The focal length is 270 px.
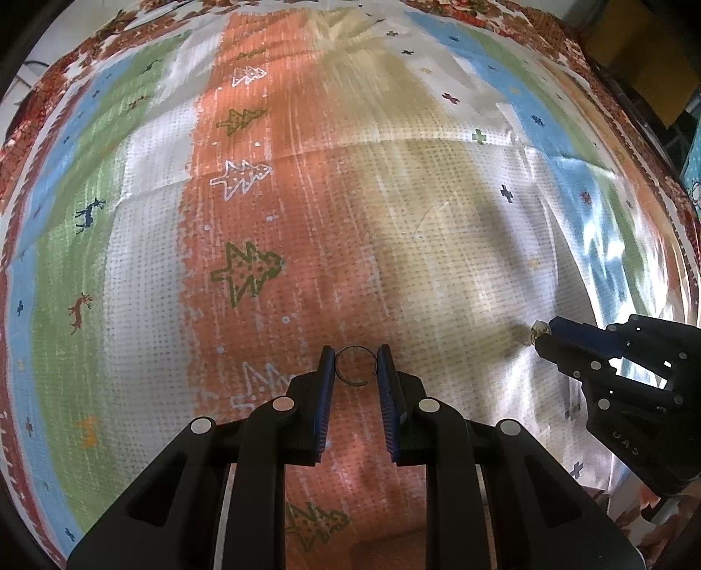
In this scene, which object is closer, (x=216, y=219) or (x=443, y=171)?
(x=216, y=219)

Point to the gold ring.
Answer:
(538, 329)

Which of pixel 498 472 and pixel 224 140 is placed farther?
pixel 224 140

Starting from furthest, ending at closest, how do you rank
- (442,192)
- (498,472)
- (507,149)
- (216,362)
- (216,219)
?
(507,149)
(442,192)
(216,219)
(216,362)
(498,472)

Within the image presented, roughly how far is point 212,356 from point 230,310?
0.026m

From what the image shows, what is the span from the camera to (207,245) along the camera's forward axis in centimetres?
14.0

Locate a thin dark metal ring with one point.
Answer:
[356,385]

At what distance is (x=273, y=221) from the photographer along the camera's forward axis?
150mm

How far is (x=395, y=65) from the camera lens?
0.698ft

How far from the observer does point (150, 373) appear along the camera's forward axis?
11.3 cm

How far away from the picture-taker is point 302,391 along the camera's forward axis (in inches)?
3.47

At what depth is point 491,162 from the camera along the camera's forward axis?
183 mm

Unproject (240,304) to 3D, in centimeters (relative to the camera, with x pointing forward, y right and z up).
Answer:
(13.4, -6.1, -0.8)

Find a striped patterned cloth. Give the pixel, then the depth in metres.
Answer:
(394, 197), 0.163 metres

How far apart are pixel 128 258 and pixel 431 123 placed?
0.808ft

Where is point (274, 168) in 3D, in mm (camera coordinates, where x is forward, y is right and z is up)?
(160, -53, 80)

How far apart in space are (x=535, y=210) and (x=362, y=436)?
0.687 ft

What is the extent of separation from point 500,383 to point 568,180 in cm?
23.0

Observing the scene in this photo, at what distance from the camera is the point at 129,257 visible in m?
0.129

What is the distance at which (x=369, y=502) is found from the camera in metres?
0.114
